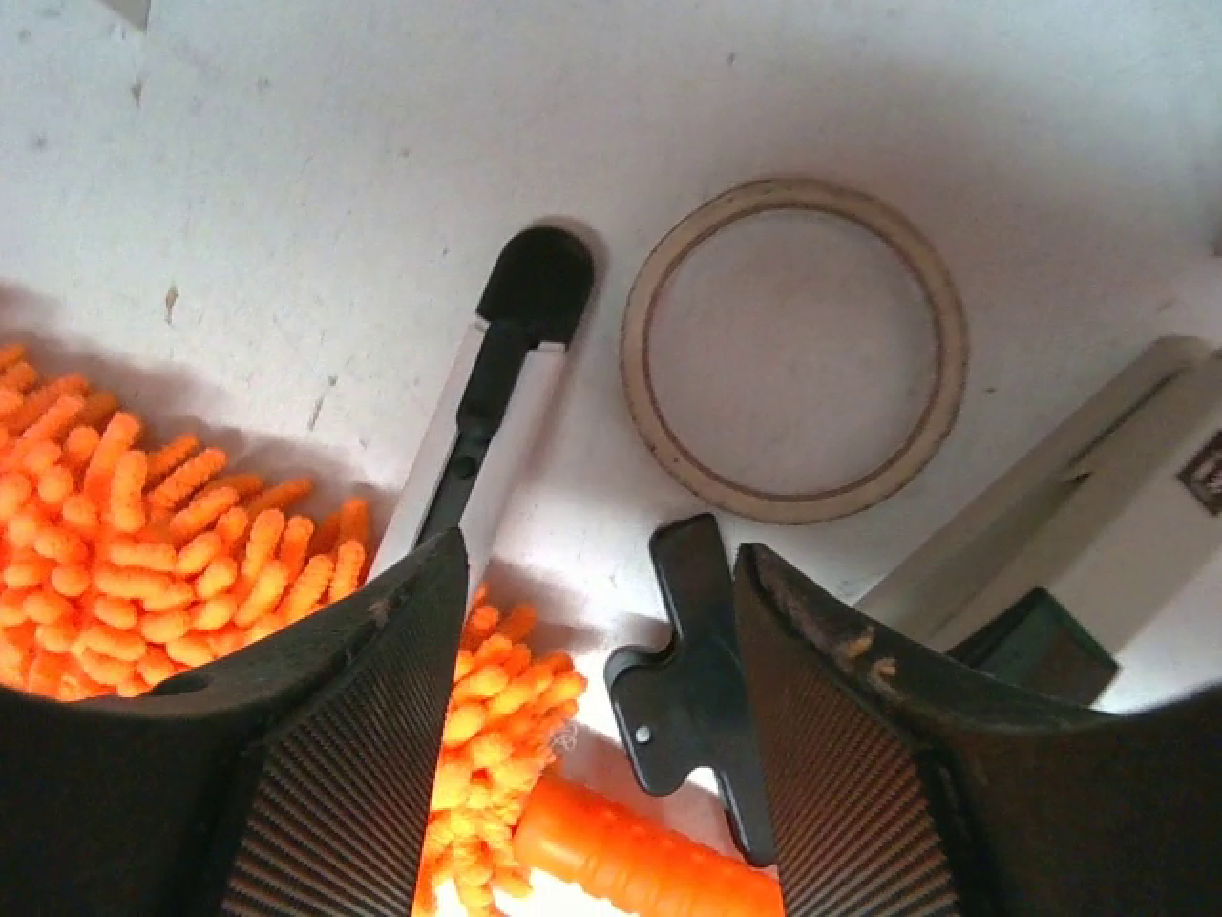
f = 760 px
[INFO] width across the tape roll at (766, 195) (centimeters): 9.3
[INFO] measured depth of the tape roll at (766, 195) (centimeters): 20.5
